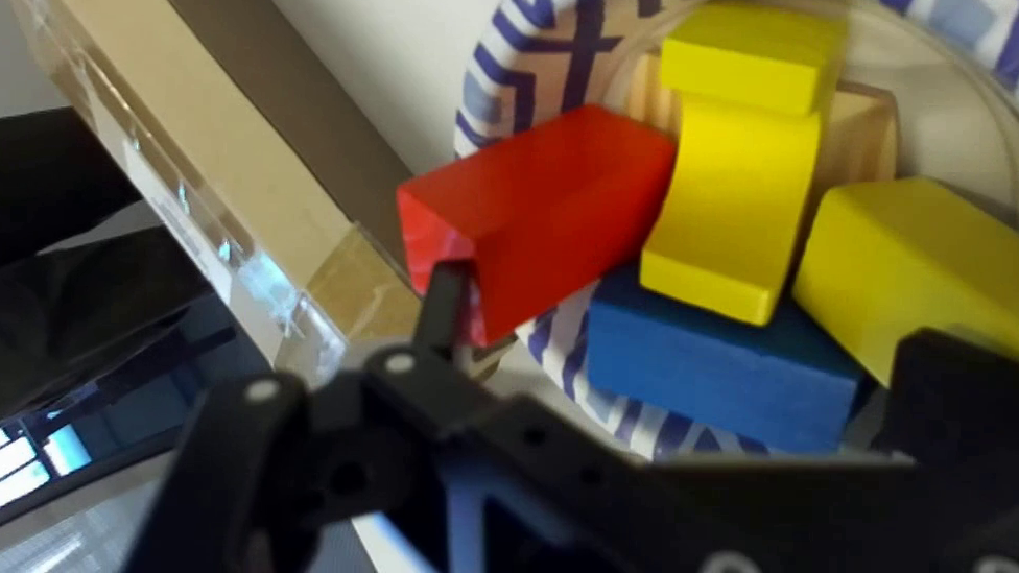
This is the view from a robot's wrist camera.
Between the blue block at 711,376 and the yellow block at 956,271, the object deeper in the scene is the blue block.
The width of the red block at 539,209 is 4.0 centimetres.
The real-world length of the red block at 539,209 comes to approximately 6.8 centimetres.
